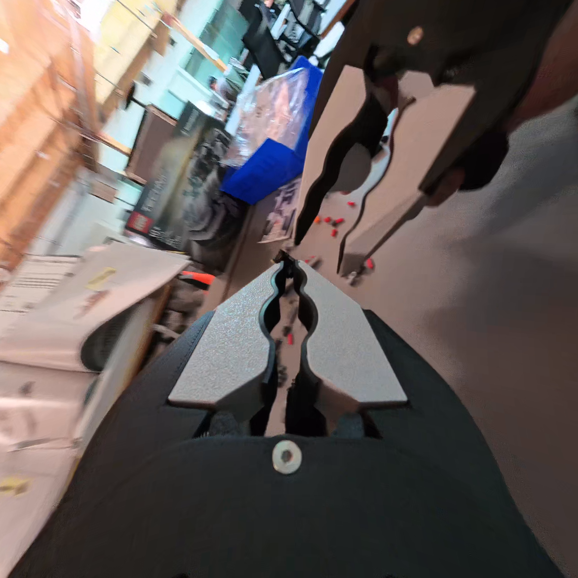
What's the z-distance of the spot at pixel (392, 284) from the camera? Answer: around 237 mm
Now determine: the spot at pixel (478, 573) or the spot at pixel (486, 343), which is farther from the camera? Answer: the spot at pixel (486, 343)
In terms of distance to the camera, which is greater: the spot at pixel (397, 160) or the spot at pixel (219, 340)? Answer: the spot at pixel (397, 160)
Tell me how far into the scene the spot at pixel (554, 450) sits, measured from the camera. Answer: around 123 mm
